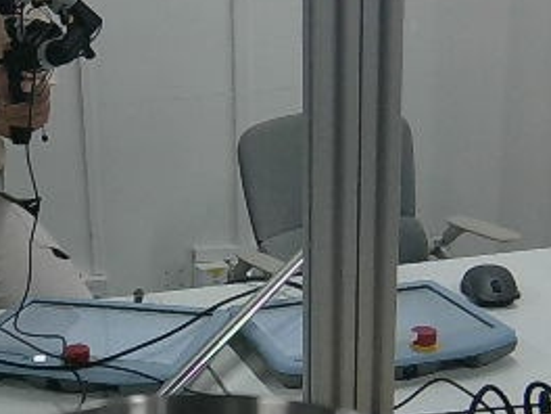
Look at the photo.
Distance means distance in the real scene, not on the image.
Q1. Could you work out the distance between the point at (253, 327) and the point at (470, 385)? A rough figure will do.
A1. About 26 cm.

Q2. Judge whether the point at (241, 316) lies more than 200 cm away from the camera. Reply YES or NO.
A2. NO.

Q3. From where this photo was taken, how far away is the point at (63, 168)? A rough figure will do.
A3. About 257 cm.

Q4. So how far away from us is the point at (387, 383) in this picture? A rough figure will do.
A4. About 72 cm.

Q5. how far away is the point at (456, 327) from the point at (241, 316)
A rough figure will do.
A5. About 26 cm.

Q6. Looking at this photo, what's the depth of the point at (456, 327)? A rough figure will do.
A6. About 120 cm.

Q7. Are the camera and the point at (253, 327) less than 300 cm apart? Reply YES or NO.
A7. YES.

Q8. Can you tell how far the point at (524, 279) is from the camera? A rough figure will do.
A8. About 148 cm.

